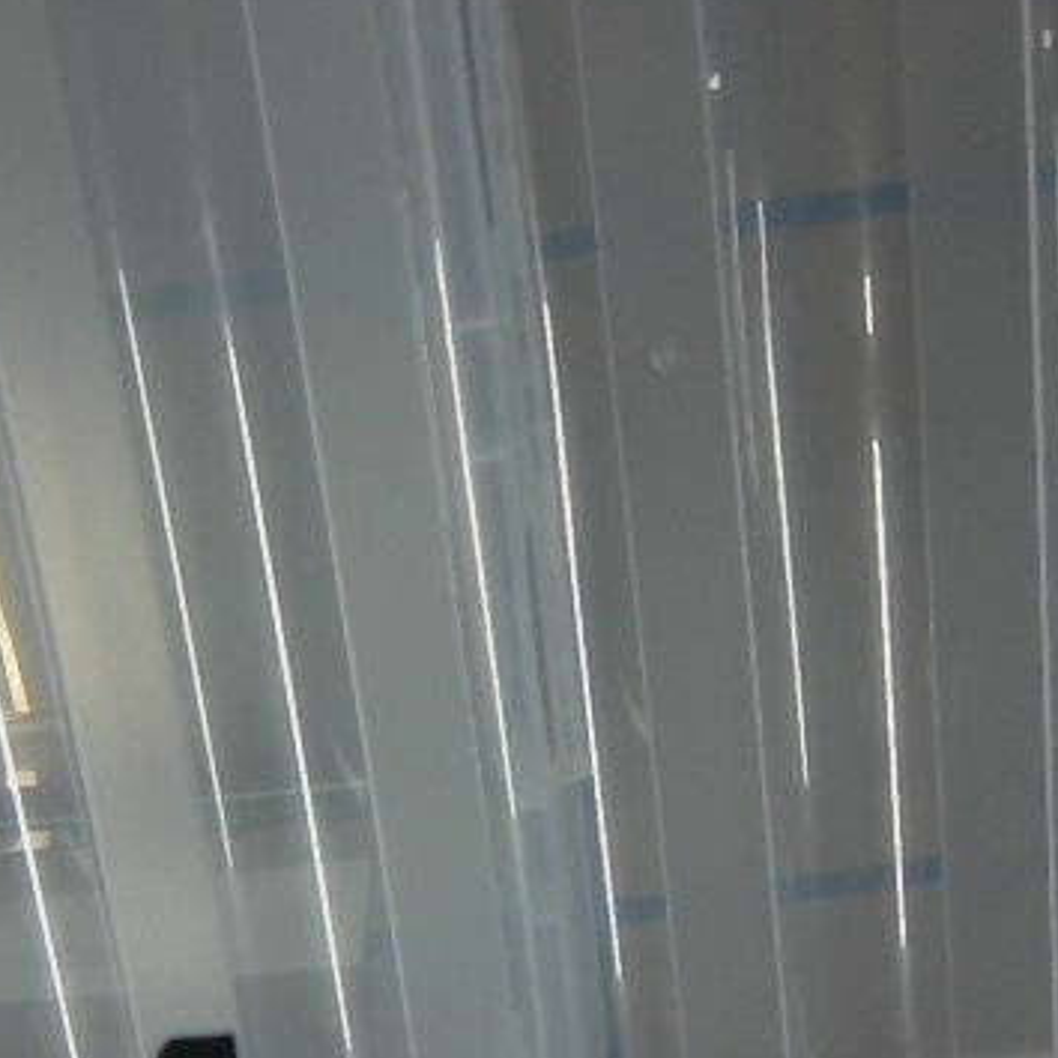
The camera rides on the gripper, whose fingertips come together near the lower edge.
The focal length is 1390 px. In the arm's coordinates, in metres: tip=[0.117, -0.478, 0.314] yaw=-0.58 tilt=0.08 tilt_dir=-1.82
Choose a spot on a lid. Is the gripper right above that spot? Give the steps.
Lid: at (617, 497)
Going straight down, the gripper lands at: (592, 702)
Gap right in the picture ~ 0.005 m
Gap up in the picture ~ 0.045 m
Picture right, in the arm's axes = (cos(yaw), sin(yaw)) = (cos(-0.58), sin(-0.58)) = (0.836, -0.548)
Picture up, in the arm's axes = (-sin(yaw), cos(yaw)) = (0.548, 0.836)
Move = gap right * picture right + gap up * picture up = 0.005 * (0.836, -0.548) + 0.045 * (0.548, 0.836) = (0.029, 0.035) m
New position = tip + move = (0.117, -0.478) + (0.029, 0.035) = (0.146, -0.443) m
Distance to move = sqrt(0.029**2 + 0.035**2) = 0.045 m
Lined up (within 0.02 m)? 0.045 >= 0.02, so no
